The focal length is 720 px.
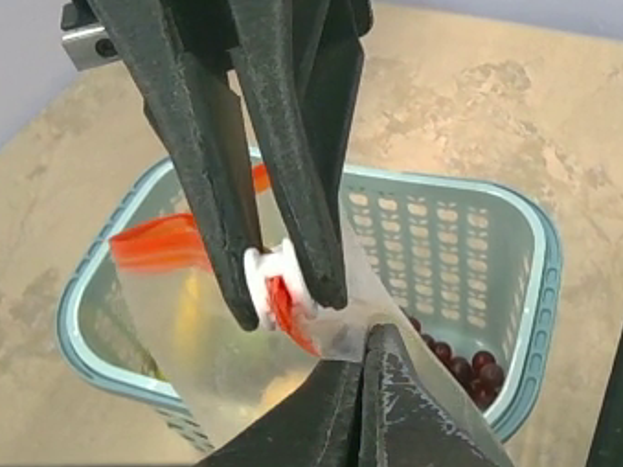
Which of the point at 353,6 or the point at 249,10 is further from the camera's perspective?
the point at 353,6

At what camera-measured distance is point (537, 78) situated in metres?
0.781

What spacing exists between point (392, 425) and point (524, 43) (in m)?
0.812

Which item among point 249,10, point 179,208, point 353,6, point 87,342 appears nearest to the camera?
point 249,10

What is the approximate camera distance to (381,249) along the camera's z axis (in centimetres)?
55.1

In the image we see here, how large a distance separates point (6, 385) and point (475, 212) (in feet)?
1.412

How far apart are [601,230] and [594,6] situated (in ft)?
1.116

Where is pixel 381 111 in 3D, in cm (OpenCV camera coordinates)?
(7.8, -13.6, 79.0)

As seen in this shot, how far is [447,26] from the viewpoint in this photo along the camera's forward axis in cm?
86.9

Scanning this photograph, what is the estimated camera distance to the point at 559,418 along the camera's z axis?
53.1cm

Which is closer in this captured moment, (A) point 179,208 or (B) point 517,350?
(B) point 517,350

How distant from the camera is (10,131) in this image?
2.866 ft

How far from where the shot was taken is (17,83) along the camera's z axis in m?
0.868

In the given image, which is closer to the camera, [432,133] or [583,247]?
[583,247]

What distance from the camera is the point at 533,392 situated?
0.367 meters

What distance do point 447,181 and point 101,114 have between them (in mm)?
525

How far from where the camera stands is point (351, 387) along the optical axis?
0.107m

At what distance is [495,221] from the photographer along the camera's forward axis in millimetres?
472

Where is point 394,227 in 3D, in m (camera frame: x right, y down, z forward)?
(0.062, -0.005, 0.526)

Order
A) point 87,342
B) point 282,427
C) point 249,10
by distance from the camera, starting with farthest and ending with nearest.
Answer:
point 87,342, point 249,10, point 282,427

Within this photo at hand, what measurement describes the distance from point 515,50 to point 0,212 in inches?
23.42

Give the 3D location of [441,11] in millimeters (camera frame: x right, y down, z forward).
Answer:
(167, -283, 895)
